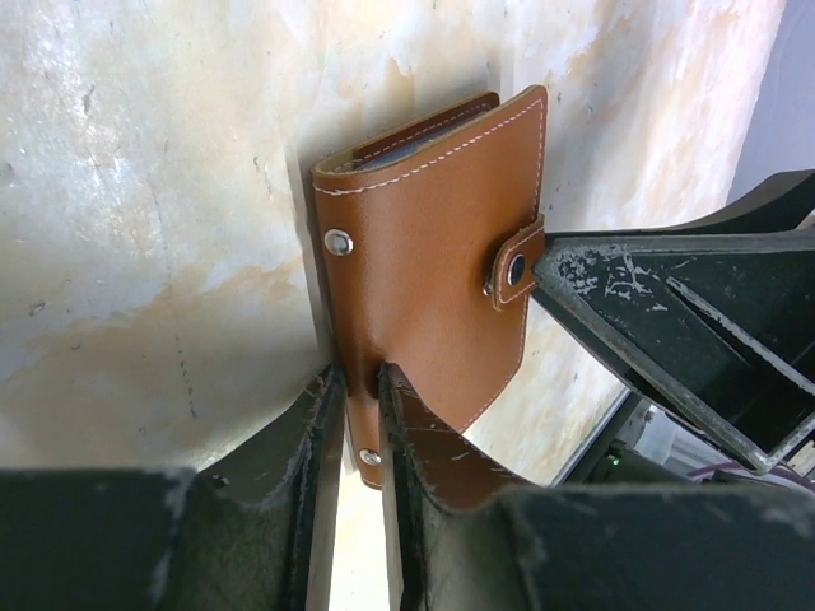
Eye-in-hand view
Question: Quick check: fingertips to the silver snap located at (336, 238), along the approach axis, how far? I need it in cm.
Answer: 0.8 cm

Question: gripper to the brown leather card holder located at (431, 222): go left or go right?
(a) left
(b) right
Answer: (b) right

Question: Tell me the sideways offset of the silver snap located at (336, 238) relative to the end effector. I need it in cm.
Answer: Left: 0.4 cm

Question: what's the forward distance to the brown leather card holder located at (431, 222) from the fingertips along the approach axis
I need it in cm.
Answer: 2.1 cm

